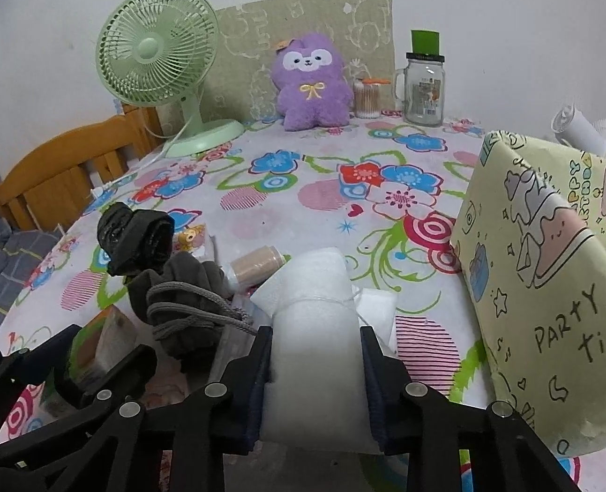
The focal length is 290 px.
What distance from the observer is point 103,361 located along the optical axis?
0.108 m

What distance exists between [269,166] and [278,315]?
293 millimetres

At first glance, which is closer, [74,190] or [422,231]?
[422,231]

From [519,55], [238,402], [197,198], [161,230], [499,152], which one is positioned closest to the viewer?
[238,402]

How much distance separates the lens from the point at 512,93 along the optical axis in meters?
0.507

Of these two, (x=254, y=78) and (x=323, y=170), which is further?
(x=254, y=78)

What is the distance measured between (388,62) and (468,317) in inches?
23.00

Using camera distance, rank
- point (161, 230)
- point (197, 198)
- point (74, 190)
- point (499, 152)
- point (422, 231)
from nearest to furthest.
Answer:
point (499, 152) → point (161, 230) → point (422, 231) → point (197, 198) → point (74, 190)

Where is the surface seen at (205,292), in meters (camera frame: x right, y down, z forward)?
(-0.050, 0.023, 0.140)

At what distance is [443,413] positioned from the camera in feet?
0.193

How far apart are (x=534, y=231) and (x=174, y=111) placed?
2.399 feet

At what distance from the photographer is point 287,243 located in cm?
23.3

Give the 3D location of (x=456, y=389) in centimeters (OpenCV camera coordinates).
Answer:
(7.9, 7.3, 12.0)

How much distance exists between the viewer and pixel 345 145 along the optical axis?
1.323 ft

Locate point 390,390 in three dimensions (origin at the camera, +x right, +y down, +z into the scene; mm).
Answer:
(25, 41, 73)

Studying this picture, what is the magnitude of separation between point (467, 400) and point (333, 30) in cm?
65.2

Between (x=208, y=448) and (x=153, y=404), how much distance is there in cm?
10.2

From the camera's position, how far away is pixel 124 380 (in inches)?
3.89

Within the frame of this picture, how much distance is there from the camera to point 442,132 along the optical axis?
0.436m

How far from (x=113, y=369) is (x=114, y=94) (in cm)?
48.3

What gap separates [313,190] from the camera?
0.978ft

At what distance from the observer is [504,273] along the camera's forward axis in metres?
0.111

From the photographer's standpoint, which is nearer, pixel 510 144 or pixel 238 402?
pixel 238 402
